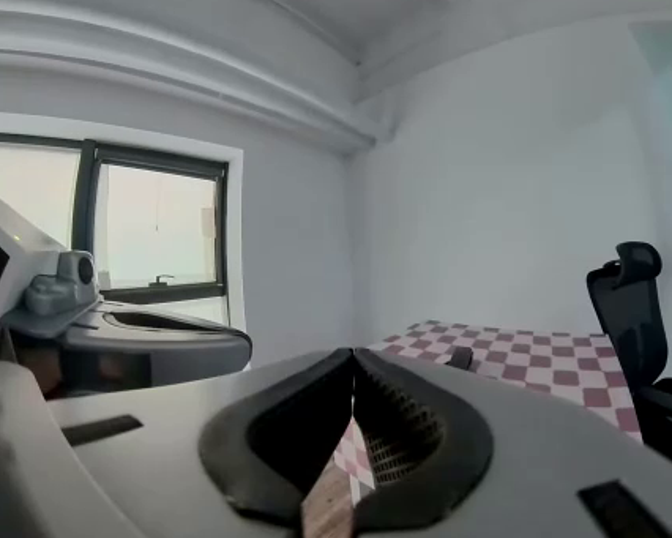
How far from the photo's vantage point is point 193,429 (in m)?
0.051

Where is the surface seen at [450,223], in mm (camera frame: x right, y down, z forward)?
(777, -296, 1488)

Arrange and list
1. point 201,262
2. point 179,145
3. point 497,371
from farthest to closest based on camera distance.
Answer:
point 201,262 > point 179,145 > point 497,371

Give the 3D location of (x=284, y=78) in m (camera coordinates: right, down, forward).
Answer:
(-0.293, -1.001, 1.013)

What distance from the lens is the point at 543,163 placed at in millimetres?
1012

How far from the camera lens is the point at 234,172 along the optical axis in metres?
1.467

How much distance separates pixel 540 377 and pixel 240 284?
1487 mm

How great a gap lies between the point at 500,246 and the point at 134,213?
2.268 m

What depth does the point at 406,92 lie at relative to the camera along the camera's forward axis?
156.5 centimetres

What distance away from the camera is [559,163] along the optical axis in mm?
947

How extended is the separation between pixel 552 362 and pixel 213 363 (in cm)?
84.6

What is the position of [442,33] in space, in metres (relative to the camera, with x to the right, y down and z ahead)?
(0.868, -1.913, 1.274)

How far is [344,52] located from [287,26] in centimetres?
72.8

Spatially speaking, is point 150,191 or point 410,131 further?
point 410,131

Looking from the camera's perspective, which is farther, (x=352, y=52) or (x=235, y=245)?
(x=352, y=52)

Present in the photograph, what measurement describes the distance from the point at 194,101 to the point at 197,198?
0.640 metres

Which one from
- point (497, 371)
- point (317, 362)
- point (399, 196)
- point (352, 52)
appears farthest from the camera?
point (352, 52)

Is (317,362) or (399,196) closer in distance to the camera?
(317,362)

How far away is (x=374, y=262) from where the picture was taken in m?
1.986

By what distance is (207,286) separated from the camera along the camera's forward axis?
1.533 meters

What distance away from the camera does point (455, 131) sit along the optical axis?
1.353 m

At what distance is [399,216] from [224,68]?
1.512 metres

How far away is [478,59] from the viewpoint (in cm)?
111.1
